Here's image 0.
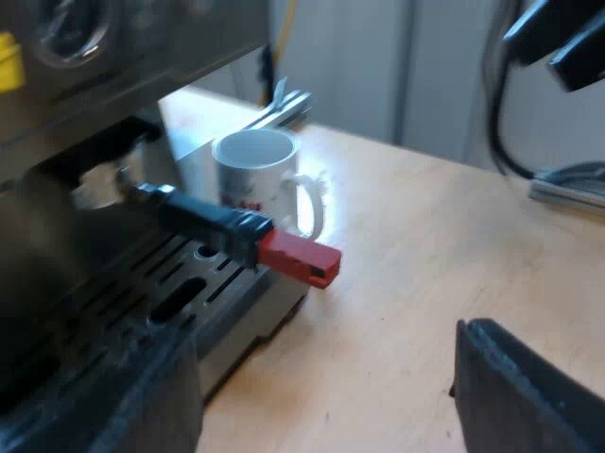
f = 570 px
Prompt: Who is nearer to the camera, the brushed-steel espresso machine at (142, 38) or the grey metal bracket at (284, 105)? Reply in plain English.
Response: The brushed-steel espresso machine at (142, 38) and the grey metal bracket at (284, 105) differ in depth, and the closer of them is the brushed-steel espresso machine.

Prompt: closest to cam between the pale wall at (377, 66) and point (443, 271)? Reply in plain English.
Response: Comparing how far the pale wall at (377, 66) and point (443, 271) are from the camera, the nearer is point (443, 271).

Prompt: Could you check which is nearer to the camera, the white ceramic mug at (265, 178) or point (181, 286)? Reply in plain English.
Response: The nearer to the camera, of the white ceramic mug at (265, 178) and point (181, 286), is point (181, 286).

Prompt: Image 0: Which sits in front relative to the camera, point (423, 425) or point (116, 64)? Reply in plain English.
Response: Between point (116, 64) and point (423, 425), the nearer to the camera turns out to be point (116, 64).

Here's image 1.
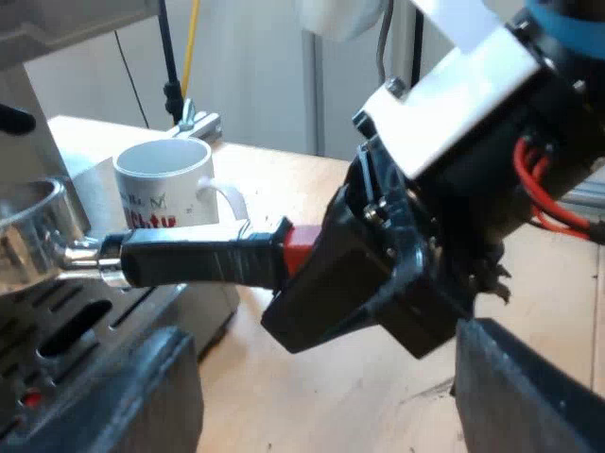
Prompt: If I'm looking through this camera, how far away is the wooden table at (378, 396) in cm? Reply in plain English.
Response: Along the camera's viewing axis, the wooden table at (378, 396) is 37.5 centimeters out.

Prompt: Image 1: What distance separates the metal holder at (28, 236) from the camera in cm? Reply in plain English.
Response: Relative to the camera, the metal holder at (28, 236) sits at a depth of 26.7 centimeters.

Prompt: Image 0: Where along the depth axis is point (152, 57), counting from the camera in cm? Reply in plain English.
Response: Looking through the camera, point (152, 57) is about 29.7 centimeters away.

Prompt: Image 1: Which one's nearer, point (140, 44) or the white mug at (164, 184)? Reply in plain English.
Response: Comparing point (140, 44) with the white mug at (164, 184), the nearer to the camera is the white mug at (164, 184).

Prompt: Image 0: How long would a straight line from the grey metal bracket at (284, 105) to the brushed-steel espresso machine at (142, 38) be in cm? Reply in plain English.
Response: A straight line from the grey metal bracket at (284, 105) to the brushed-steel espresso machine at (142, 38) would be 49.3 centimeters long.

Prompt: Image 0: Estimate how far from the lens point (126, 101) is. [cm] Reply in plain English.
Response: In camera coordinates, point (126, 101) has a depth of 29.1 centimeters.

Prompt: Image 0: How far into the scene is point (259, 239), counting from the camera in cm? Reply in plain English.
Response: Point (259, 239) has a depth from the camera of 32.5 centimeters.

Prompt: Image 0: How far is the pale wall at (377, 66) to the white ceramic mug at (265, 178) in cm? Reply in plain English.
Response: The distance of the pale wall at (377, 66) from the white ceramic mug at (265, 178) is about 100.1 centimeters.

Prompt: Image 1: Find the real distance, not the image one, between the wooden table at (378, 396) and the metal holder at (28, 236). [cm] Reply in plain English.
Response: The Euclidean distance from the wooden table at (378, 396) to the metal holder at (28, 236) measures 23.0 centimeters.

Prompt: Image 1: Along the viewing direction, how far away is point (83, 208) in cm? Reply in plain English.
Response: Point (83, 208) lies at roughly 47.5 centimeters from the camera.

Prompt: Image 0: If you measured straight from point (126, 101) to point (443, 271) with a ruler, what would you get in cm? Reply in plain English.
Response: Point (126, 101) and point (443, 271) sit about 34.5 centimeters from each other.

